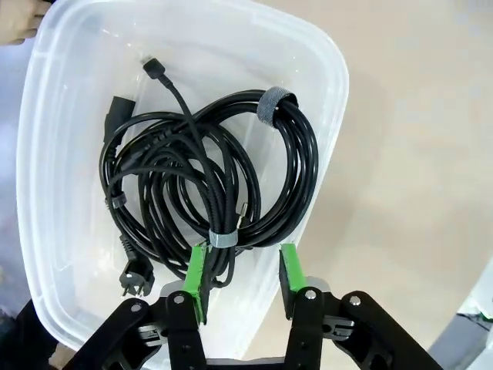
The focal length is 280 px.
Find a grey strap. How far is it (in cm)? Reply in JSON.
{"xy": [266, 109], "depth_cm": 15.1}
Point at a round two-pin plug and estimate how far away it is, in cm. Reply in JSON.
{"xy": [134, 277], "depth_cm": 26.2}
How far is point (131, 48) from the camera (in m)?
0.222
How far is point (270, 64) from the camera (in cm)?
22.8
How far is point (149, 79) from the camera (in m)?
0.239
